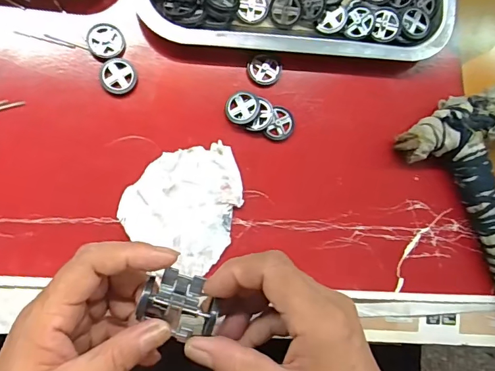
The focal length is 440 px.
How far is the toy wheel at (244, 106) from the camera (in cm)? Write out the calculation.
Edges: (224, 109), (260, 109)
Real span ≈ 2.8 cm
Apparent span = 260 − 224 = 36 px
Distance from the camera = focal length × real span ÷ apparent span = 440 × 2.8 ÷ 36 = 34.2 cm
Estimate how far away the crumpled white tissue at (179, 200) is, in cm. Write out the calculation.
Edges: (192, 146), (191, 275)
Real span ≈ 10.0 cm
Apparent span = √((192 − 191)² + (275 − 146)²) = 129 px
Distance from the camera = focal length × real span ÷ apparent span = 440 × 10.0 ÷ 129 = 34.1 cm
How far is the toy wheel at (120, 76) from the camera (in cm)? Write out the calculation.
Edges: (99, 76), (137, 76)
Real span ≈ 2.9 cm
Apparent span = 137 − 99 = 38 px
Distance from the camera = focal length × real span ÷ apparent span = 440 × 2.9 ÷ 38 = 33.6 cm
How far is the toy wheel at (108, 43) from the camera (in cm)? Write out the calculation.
Edges: (85, 41), (125, 41)
Real span ≈ 3.1 cm
Apparent span = 125 − 85 = 40 px
Distance from the camera = focal length × real span ÷ apparent span = 440 × 3.1 ÷ 40 = 34.1 cm
